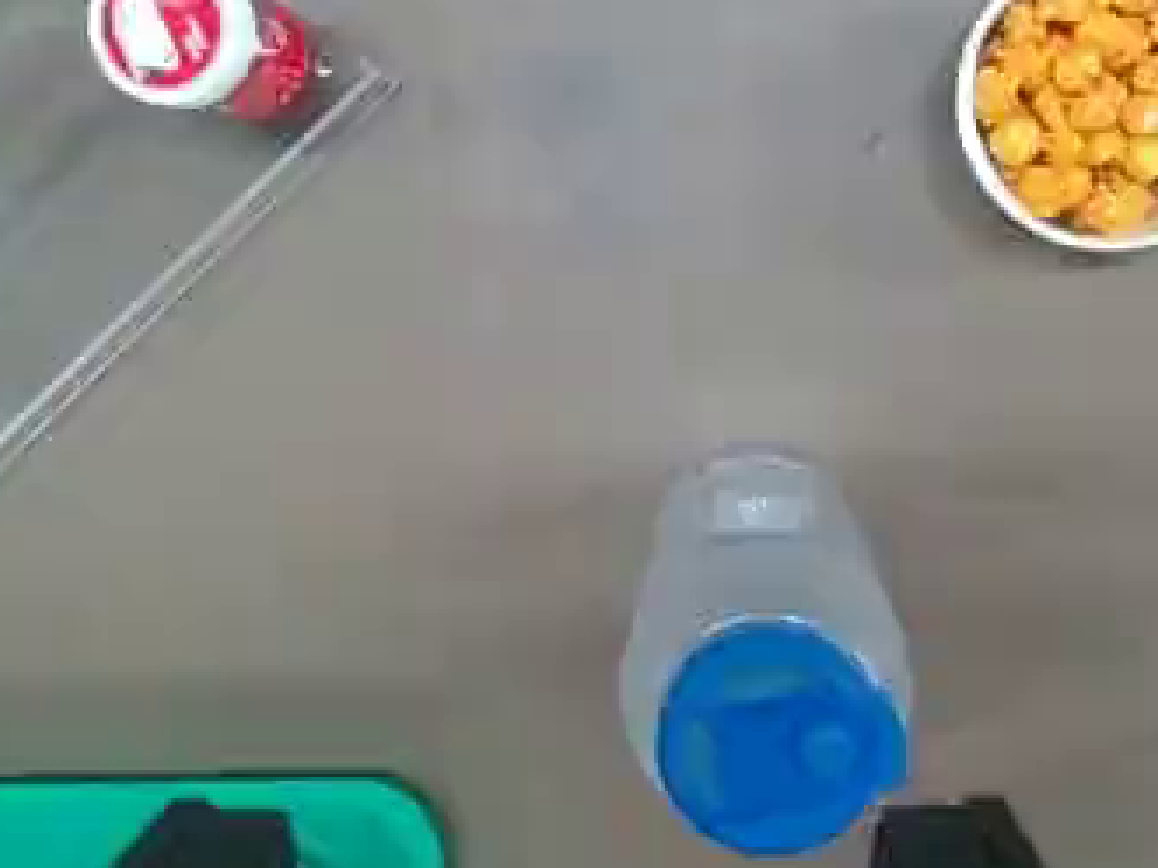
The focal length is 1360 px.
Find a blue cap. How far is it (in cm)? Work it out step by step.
Pixel: (781, 736)
Endpoints: (683, 814), (858, 664)
Apparent span = √((858 − 683)² + (814 − 664)²) = 230 px
Physical span ≈ 6.2 cm
Distance from the camera = focal length × physical span / apparent span = 1360 × 6.2 / 230 = 36.7 cm
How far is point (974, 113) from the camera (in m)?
0.516
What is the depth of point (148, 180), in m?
0.595
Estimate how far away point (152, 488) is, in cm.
61.3
